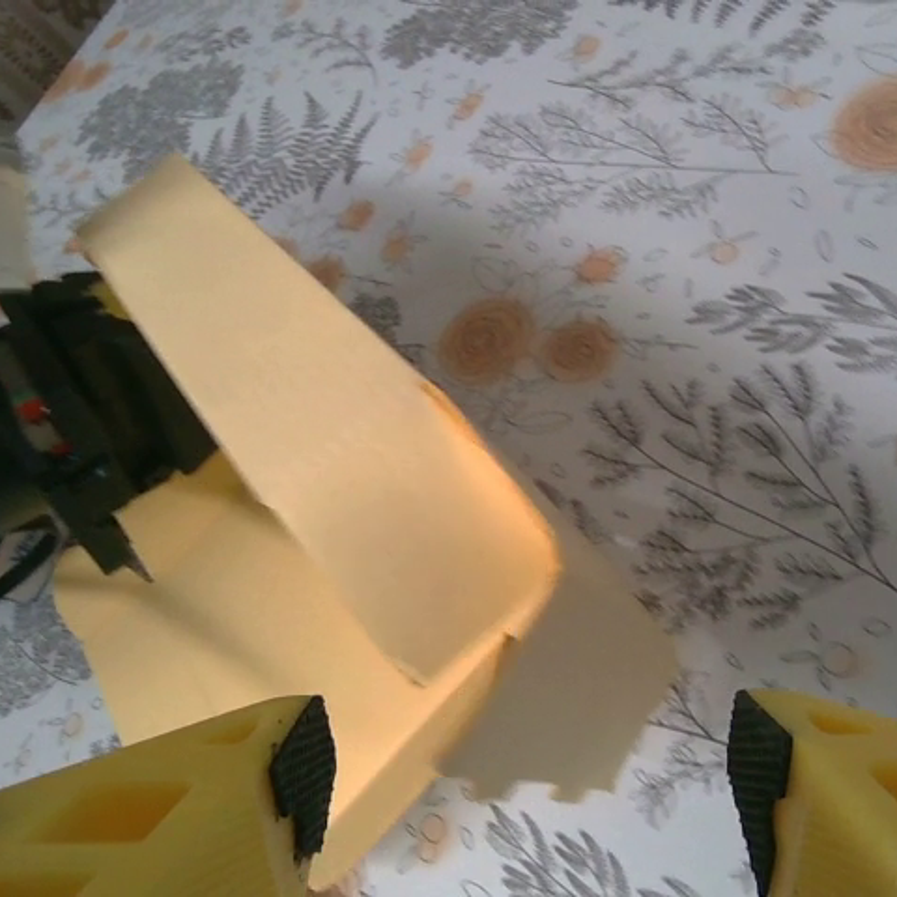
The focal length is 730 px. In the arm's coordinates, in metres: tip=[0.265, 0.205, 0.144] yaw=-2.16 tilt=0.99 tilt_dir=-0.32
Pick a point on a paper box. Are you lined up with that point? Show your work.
Paper box: pixel (357, 559)
Where the gripper would land if lowered vertically: (709, 783)
Gap right in the picture: about -0.037 m
Gap up in the picture: about 0.032 m
Picture right, in the arm's axes = (cos(yaw), sin(yaw)) = (cos(-2.16), sin(-2.16)) = (-0.556, -0.831)
Picture up, in the arm's axes = (-sin(yaw), cos(yaw)) = (0.831, -0.556)
Move = gap right * picture right + gap up * picture up = -0.037 * (-0.556, -0.831) + 0.032 * (0.831, -0.556) = (0.047, 0.013) m
New position = tip + move = (0.265, 0.205) + (0.047, 0.013) = (0.312, 0.218) m
Length of the move = sqrt(0.047^2 + 0.013^2) = 0.049 m
Lined up (within 0.02 m)? 0.049 >= 0.02, so no
